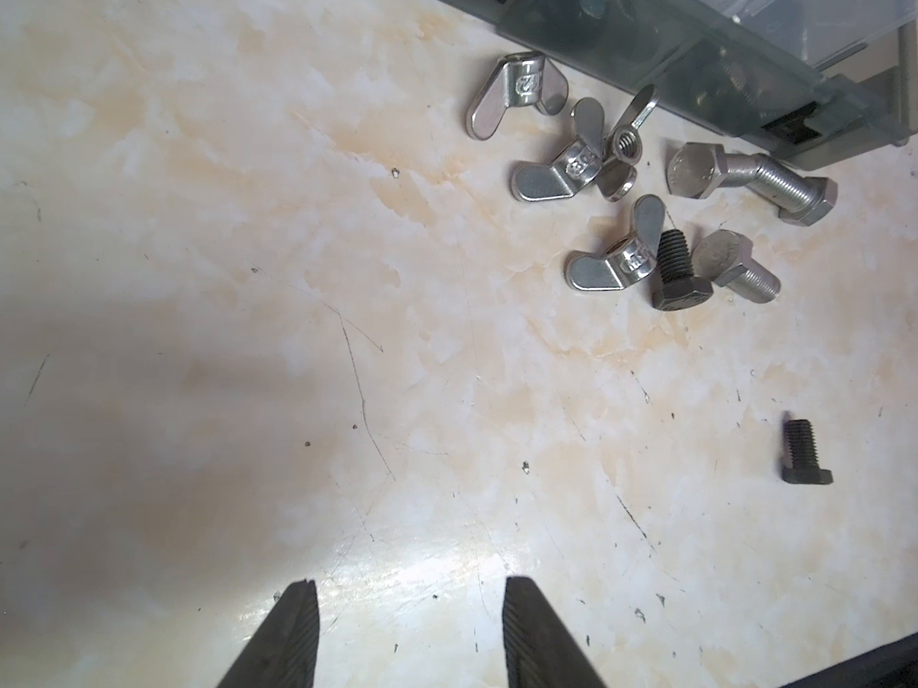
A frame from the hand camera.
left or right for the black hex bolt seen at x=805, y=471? The answer is right.
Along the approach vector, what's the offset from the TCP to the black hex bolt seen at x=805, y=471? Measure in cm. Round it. 13 cm.
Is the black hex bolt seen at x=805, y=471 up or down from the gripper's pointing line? You'd move down.
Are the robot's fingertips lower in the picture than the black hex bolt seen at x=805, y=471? Yes.
